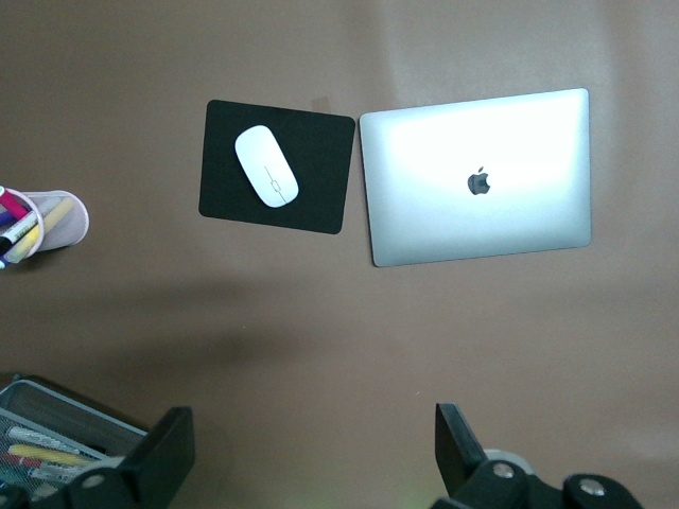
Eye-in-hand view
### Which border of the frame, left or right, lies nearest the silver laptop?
right

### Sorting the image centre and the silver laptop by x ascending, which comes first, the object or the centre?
the centre

